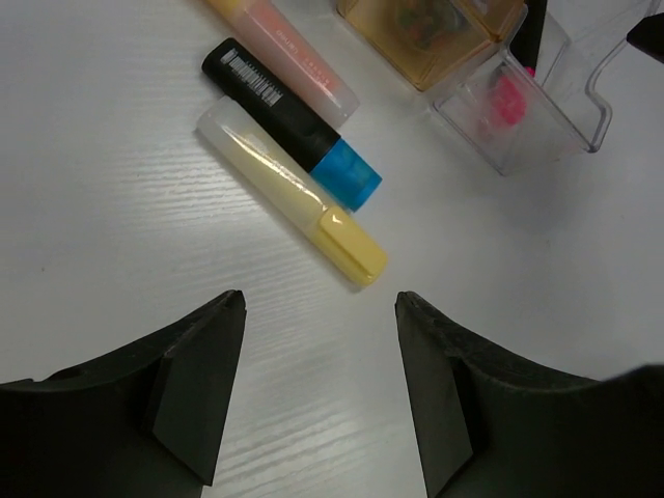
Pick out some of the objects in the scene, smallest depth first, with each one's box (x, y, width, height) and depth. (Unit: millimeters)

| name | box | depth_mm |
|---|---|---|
| yellow highlighter | [197, 96, 190, 190] | 191 |
| pink highlighter | [208, 0, 151, 129] | 200 |
| black and blue highlighter | [202, 38, 180, 174] | 203 |
| amber plastic container | [337, 0, 187, 91] | 223 |
| black and pink pen | [490, 0, 58, 128] | 223 |
| clear plastic container | [427, 0, 234, 174] | 228 |

